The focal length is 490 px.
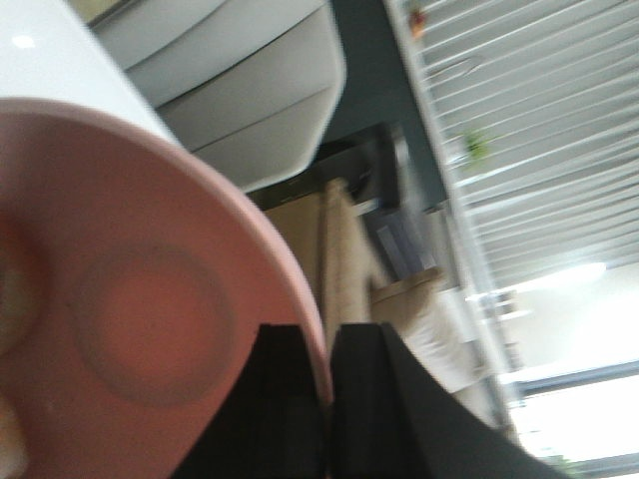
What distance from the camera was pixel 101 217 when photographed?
0.494 ft

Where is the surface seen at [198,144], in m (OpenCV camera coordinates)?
(-0.274, -0.194, 1.141)

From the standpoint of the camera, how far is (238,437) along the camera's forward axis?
75mm

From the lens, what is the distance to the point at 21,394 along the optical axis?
16.0 centimetres

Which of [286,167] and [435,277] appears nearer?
[286,167]

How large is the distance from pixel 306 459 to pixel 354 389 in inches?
0.76

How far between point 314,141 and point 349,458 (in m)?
1.063

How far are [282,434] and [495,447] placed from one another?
0.103 ft

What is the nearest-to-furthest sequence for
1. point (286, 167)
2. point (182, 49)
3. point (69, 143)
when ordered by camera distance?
1. point (69, 143)
2. point (182, 49)
3. point (286, 167)

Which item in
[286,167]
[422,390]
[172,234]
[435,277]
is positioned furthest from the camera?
[435,277]

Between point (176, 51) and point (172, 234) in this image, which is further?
point (176, 51)

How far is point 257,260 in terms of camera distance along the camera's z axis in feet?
0.441

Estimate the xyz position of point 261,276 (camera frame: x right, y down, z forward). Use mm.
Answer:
(-16, 14, 137)

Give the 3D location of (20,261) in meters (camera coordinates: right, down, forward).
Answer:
(-0.092, 0.011, 0.154)

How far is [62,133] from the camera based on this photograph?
0.120m

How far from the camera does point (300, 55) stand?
1083 millimetres

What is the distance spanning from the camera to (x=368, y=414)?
0.274 ft

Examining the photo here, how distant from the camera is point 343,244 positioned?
152.9 cm

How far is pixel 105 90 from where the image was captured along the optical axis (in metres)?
0.563

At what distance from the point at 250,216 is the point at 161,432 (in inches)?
3.66

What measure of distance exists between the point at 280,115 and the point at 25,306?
3.284ft

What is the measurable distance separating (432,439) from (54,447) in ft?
0.455

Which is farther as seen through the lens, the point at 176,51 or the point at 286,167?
the point at 286,167
